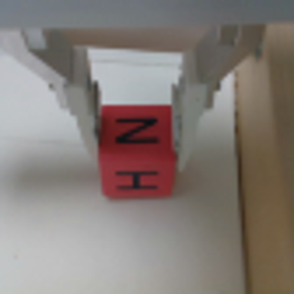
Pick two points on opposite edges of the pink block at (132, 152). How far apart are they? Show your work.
Physical span ~ 3.8 cm
Edges: (99, 152), (173, 152)
Span in the image = 173 - 99 = 74 px
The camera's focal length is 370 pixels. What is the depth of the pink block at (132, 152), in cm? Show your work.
Depth = focal length * physical span / span in the image = 370 * 3.8 / 74 = 19.0 cm
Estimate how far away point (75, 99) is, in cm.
15.7
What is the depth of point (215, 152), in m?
0.22
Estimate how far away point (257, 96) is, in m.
0.18
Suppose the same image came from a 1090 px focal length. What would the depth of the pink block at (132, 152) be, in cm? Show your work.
Depth = focal length * physical span / span in the image = 1090 * 3.8 / 74 = 56.0 cm
